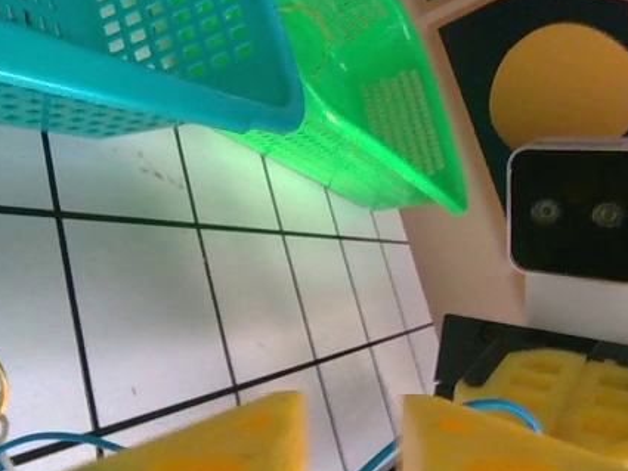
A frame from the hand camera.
Question: What depth does the camera see the spot at pixel column 68, row 263 at? [cm] Just the number.
Answer: 27.3

Question: depth from camera for the spot at pixel column 136, row 270
[cm] Just the number.
Answer: 30.8

Question: Please compare the spot at pixel column 402, row 201 and the spot at pixel column 268, row 267 and say which is nearer to the camera.
Answer: spot at pixel column 268, row 267

Question: How far away does the spot at pixel column 21, row 307 sit from the point where this was shot? [cm] Just the number.
Answer: 24.6

Question: Camera distance of the spot at pixel column 353, row 341? [cm] Just the number.
Answer: 49.8

Question: In this image, is the spot at pixel column 381, row 440 over 38 centimetres away from the camera? Reply YES or NO.
Answer: YES.

Question: What distance separates the spot at pixel column 381, row 440 from the spot at pixel column 136, row 270? [cm] Just the number.
Answer: 27.2

